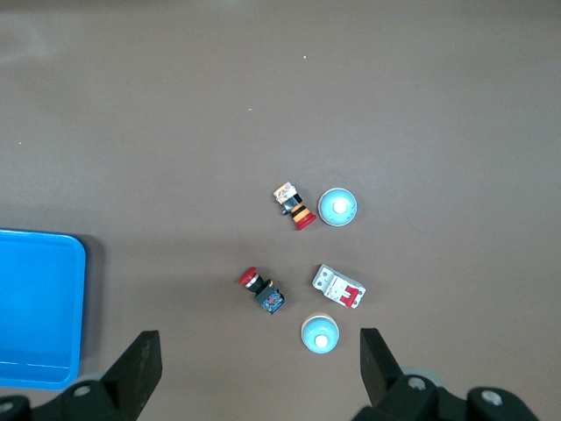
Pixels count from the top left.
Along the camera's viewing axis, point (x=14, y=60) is 57.9 cm out.
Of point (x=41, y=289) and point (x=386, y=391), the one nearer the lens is point (x=386, y=391).
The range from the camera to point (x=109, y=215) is 58.5 cm.
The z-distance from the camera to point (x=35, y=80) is 58.0 cm.
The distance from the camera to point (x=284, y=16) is 56.7 cm.
